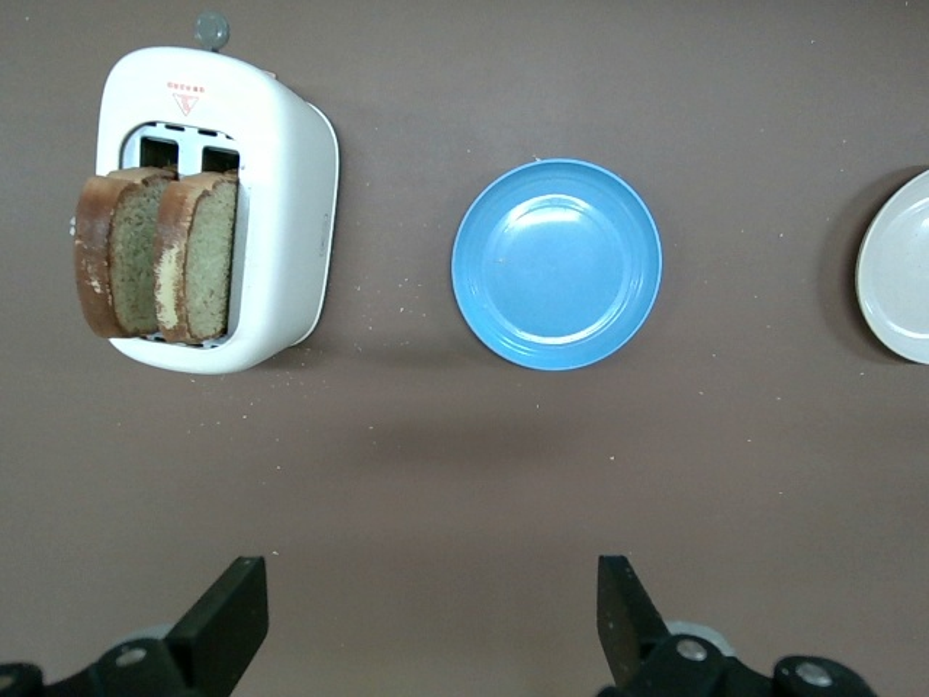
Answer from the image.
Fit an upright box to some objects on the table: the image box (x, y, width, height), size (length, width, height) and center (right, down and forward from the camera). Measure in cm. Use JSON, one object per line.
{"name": "blue plate", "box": [451, 160, 211, 210], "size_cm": [19.3, 19.3, 2.2], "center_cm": [8.8, -7.8, 54.4]}

